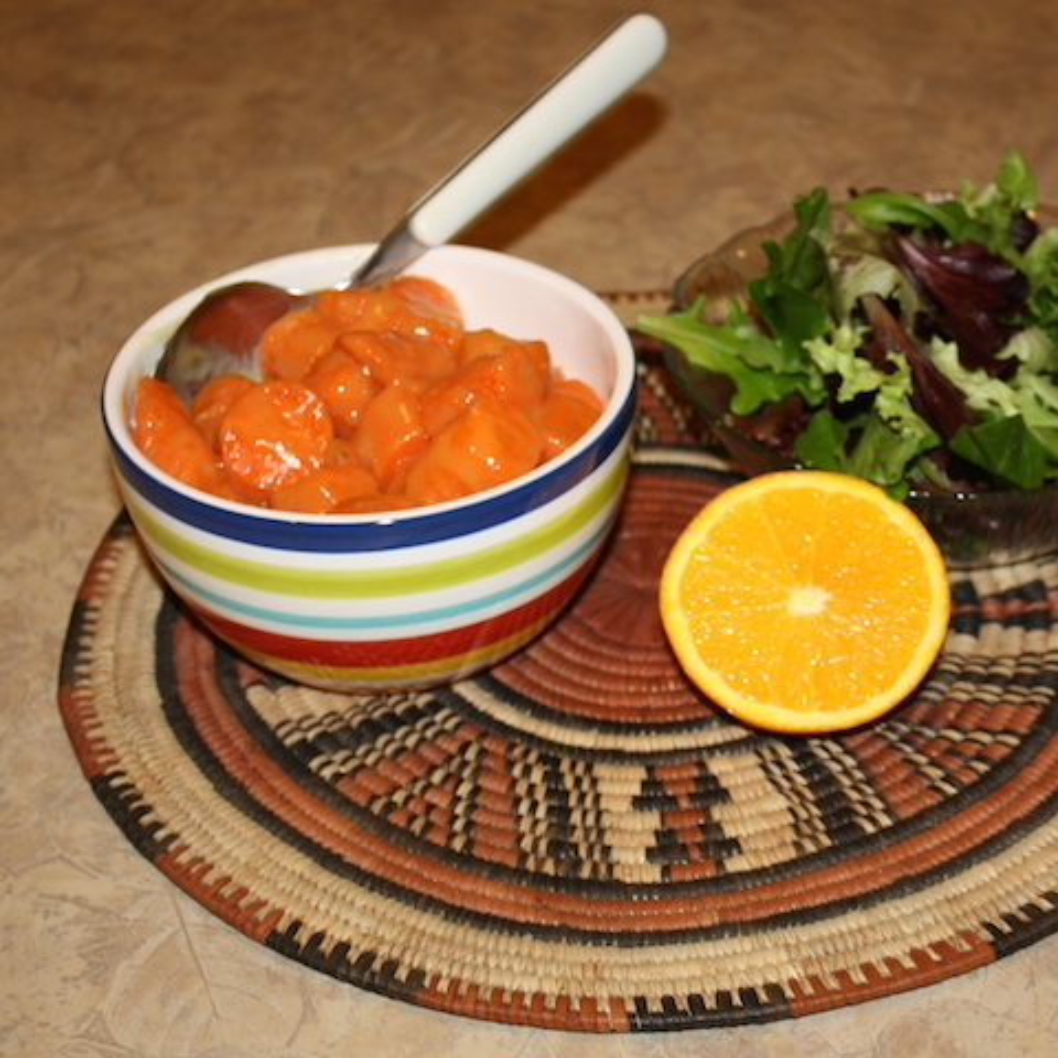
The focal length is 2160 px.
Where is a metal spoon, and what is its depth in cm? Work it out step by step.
Location: (433, 214)
Edge pixels: (168, 382), (666, 38)
Size in the image = √((666 - 168)² + (382 - 38)²) = 605 px
True size ≈ 17.5 cm
Depth = focal length × true size / size in the image = 2160 × 17.5 / 605 = 62.5 cm
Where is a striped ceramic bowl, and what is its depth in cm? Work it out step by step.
Location: (397, 556)
Edge pixels: (177, 591), (631, 415)
Size in the image = √((631 - 177)² + (591 - 415)²) = 487 px
True size ≈ 12.4 cm
Depth = focal length × true size / size in the image = 2160 × 12.4 / 487 = 55.0 cm
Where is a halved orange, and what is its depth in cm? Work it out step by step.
Location: (805, 600)
Edge pixels: (660, 589), (948, 611)
Size in the image = √((948 - 660)² + (611 - 589)²) = 289 px
True size ≈ 7.7 cm
Depth = focal length × true size / size in the image = 2160 × 7.7 / 289 = 57.6 cm
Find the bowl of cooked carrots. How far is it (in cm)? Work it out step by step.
Location: (384, 466)
Edge pixels: (137, 527), (631, 404)
Size in the image = √((631 - 137)² + (527 - 404)²) = 509 px
True size ≈ 13.2 cm
Depth = focal length × true size / size in the image = 2160 × 13.2 / 509 = 56.0 cm
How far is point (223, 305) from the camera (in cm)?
60.4
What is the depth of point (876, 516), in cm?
58.1
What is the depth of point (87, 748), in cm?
57.0
